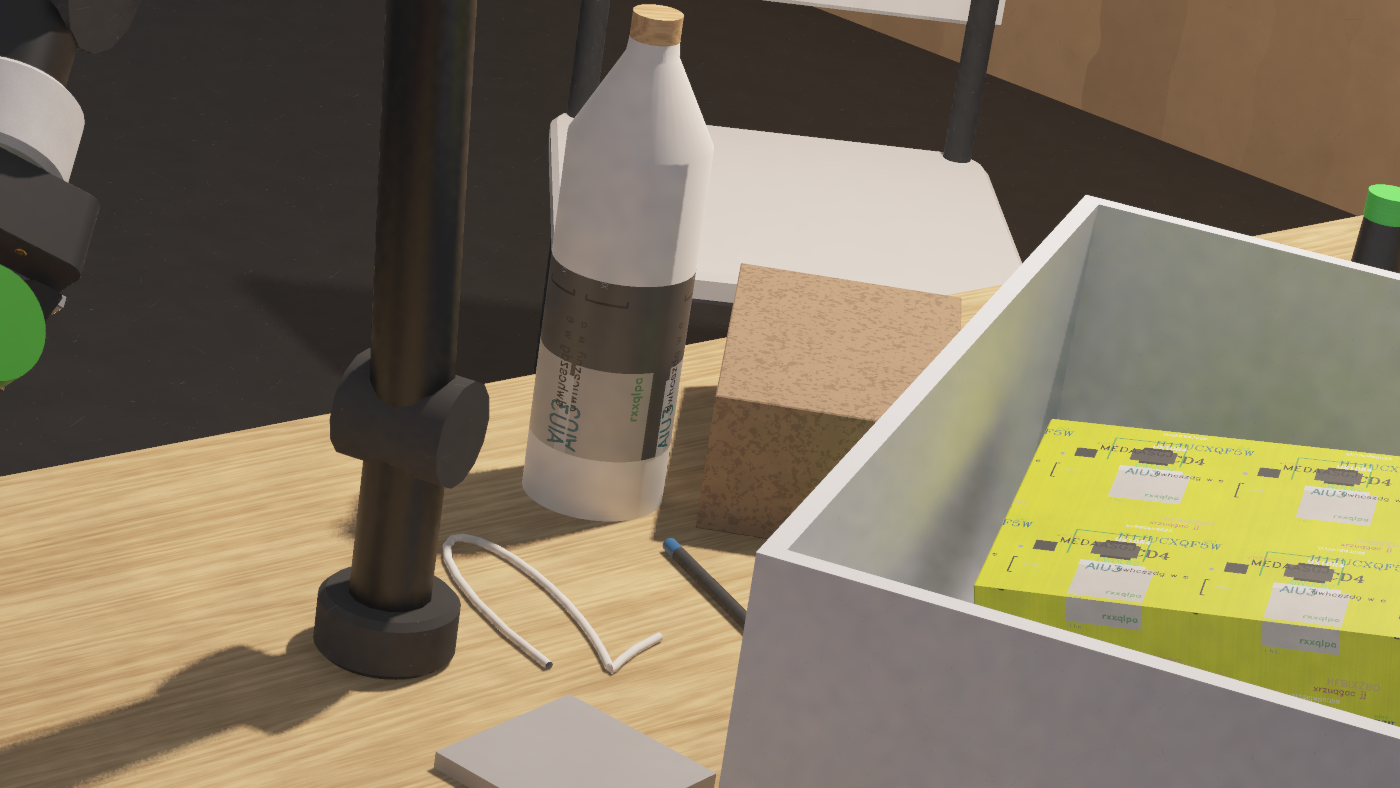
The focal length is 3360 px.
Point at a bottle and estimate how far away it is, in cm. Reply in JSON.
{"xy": [620, 284], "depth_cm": 199.0}
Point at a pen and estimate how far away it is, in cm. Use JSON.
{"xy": [705, 580], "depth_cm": 197.9}
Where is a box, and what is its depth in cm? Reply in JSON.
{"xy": [807, 385], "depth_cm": 205.9}
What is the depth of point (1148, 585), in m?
1.771
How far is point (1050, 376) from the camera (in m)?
2.043
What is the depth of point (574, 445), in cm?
203.4
